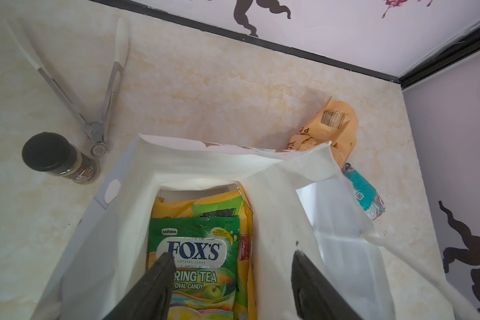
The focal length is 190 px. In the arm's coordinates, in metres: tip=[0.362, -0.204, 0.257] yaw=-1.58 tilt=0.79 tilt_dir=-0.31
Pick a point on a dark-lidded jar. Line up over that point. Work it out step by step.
Dark-lidded jar: pixel (53, 155)
Where the gripper would land: (192, 233)
Gap right in the image ≈ -0.157 m
Gap up in the image ≈ 0.083 m
Image right, in the arm's axes = (cos(yaw), sin(yaw)) = (cos(-1.58), sin(-1.58)) = (-0.009, -1.000)
Image up, in the arm's axes = (-sin(yaw), cos(yaw)) = (1.000, -0.009)
Move = gap right × image right + gap up × image up = -0.157 × (-0.009, -1.000) + 0.083 × (1.000, -0.009) = (0.084, 0.156) m
New position = tip + move = (0.362, -0.204) + (0.084, 0.156) = (0.446, -0.048) m
Length of the move = √(0.084² + 0.156²) = 0.177 m
Lined up to begin with (within 0.02 m)? 0.177 ≥ 0.02, so no
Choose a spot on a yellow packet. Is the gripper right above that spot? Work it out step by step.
Yellow packet: pixel (175, 205)
Where the gripper would land: (192, 233)
Gap right in the image ≈ -0.025 m
Gap up in the image ≈ 0.037 m
Image right, in the arm's axes = (cos(yaw), sin(yaw)) = (cos(-1.58), sin(-1.58)) = (-0.009, -1.000)
Image up, in the arm's axes = (-sin(yaw), cos(yaw)) = (1.000, -0.009)
Move = gap right × image right + gap up × image up = -0.025 × (-0.009, -1.000) + 0.037 × (1.000, -0.009) = (0.037, 0.025) m
New position = tip + move = (0.362, -0.204) + (0.037, 0.025) = (0.399, -0.179) m
Length of the move = √(0.037² + 0.025²) = 0.045 m
Lined up (within 0.02 m)? 0.045 ≥ 0.02, so no
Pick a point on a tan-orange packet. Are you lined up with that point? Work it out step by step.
Tan-orange packet: pixel (333, 123)
Where the gripper would land: (192, 233)
Gap right in the image ≈ 0.278 m
Gap up in the image ≈ 0.192 m
Image right, in the arm's axes = (cos(yaw), sin(yaw)) = (cos(-1.58), sin(-1.58)) = (-0.009, -1.000)
Image up, in the arm's axes = (-sin(yaw), cos(yaw)) = (1.000, -0.009)
Move = gap right × image right + gap up × image up = 0.278 × (-0.009, -1.000) + 0.192 × (1.000, -0.009) = (0.189, -0.280) m
New position = tip + move = (0.362, -0.204) + (0.189, -0.280) = (0.551, -0.484) m
Length of the move = √(0.189² + (-0.280)²) = 0.338 m
Lined up (within 0.02 m)? 0.338 ≥ 0.02, so no
